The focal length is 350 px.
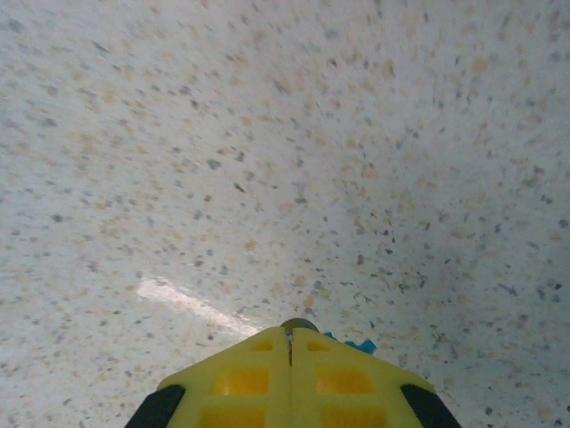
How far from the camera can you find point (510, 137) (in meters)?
0.094

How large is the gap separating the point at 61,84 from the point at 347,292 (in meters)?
0.128

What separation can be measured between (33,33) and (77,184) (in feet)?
0.192

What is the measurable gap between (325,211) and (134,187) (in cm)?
7.0

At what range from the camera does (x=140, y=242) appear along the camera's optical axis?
12.7cm

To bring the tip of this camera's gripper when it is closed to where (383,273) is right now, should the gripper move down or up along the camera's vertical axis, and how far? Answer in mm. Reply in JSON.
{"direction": "up", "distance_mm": 18}

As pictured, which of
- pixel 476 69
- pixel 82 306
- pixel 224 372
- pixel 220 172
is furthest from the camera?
pixel 82 306

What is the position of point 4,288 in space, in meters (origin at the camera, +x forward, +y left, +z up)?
(0.147, 0.121, -0.030)

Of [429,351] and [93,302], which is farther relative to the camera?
[93,302]

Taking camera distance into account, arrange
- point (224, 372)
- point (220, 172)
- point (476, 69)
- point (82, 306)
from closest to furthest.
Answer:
1. point (224, 372)
2. point (476, 69)
3. point (220, 172)
4. point (82, 306)

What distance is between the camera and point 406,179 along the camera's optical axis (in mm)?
102

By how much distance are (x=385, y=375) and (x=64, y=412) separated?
5.81 inches

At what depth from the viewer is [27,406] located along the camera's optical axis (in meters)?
0.151

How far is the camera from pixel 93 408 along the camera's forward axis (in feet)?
0.466

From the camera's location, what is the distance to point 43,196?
137mm

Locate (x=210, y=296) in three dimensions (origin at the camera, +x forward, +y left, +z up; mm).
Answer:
(123, 27, -28)

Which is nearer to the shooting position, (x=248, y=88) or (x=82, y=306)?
(x=248, y=88)

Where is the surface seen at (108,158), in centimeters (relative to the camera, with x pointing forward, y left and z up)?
(12.7, 6.5, 2.2)

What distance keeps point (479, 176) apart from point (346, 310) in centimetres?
5.6

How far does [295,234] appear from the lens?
11.2 centimetres

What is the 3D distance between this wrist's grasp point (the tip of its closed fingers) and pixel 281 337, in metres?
0.011

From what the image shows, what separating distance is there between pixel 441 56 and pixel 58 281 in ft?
0.520

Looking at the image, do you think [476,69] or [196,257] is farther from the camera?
[196,257]

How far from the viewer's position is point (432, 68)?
0.097 m

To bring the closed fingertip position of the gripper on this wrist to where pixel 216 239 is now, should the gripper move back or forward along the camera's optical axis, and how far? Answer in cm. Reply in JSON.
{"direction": "forward", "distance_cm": 2.7}

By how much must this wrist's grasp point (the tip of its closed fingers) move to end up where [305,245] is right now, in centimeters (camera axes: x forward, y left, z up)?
(1.9, -0.5, 2.6)

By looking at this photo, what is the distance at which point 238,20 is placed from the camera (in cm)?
11.0
